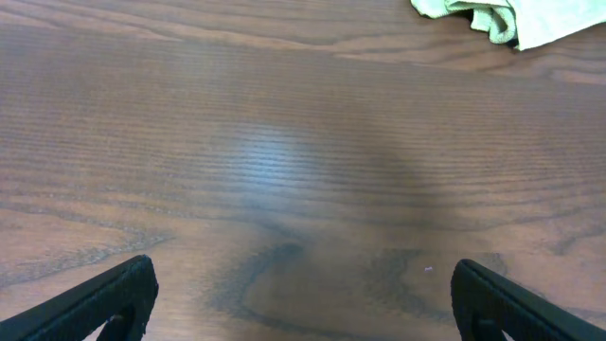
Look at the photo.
**Question:** How far to the side of the end effector does the green cloth located at (537,22) lie?
a) left: 24.0 cm
b) right: 24.0 cm
**Answer:** b)

**Question:** Which one, up or down in the camera frame, makes the tool point straight at the green cloth located at (537,22)?
a) up
b) down
**Answer:** a)

**Question:** Along the gripper's pointing direction, how far is the fingertip plane from the green cloth located at (537,22)?
a) 27.4 cm
b) 44.0 cm
c) 70.4 cm
**Answer:** a)

